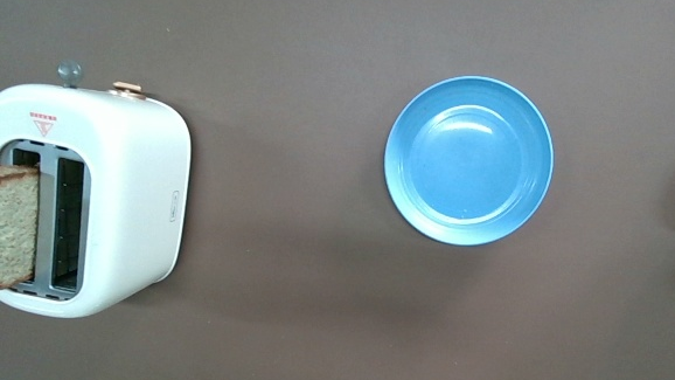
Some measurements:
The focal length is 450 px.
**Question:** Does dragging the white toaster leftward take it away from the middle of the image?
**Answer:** yes

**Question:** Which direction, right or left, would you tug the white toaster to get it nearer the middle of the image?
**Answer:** right

